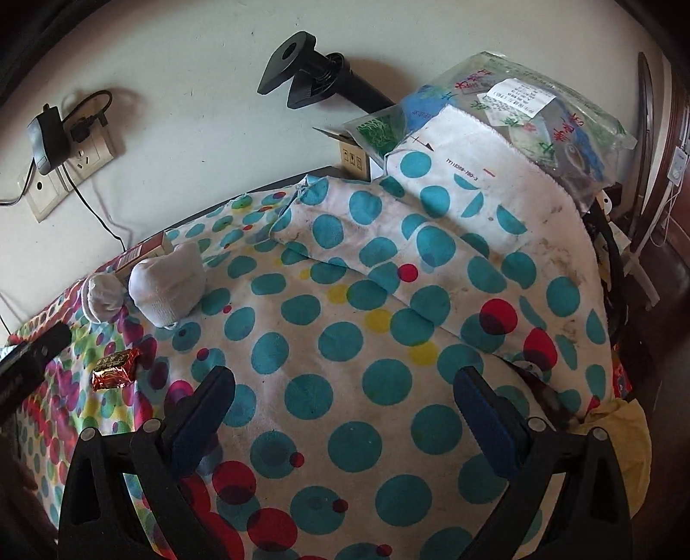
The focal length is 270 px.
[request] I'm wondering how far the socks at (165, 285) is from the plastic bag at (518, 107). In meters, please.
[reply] 0.300m
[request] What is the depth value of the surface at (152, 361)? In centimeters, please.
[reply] 14.8cm
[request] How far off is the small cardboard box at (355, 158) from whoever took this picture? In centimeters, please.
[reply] 27.5cm
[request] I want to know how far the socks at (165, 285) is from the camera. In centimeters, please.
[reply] 14.1cm
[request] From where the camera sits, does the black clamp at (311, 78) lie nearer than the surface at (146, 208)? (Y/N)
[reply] Y
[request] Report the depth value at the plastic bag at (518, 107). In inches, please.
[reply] 5.7in
